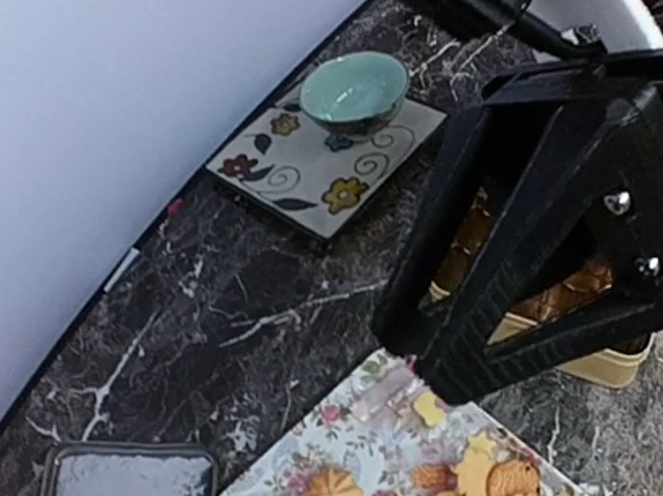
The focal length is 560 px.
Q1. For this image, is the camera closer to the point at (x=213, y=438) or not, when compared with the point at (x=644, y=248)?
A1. no

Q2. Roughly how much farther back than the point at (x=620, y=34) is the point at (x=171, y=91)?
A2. 18.9 inches

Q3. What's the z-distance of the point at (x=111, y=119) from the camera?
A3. 21.8 inches

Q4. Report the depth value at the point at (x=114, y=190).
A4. 23.2 inches

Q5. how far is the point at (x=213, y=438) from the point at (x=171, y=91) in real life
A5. 15.2 inches

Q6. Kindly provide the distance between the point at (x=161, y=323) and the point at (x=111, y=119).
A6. 8.8 inches

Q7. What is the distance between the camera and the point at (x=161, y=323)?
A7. 21.1 inches

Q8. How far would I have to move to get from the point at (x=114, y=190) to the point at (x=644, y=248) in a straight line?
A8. 22.4 inches

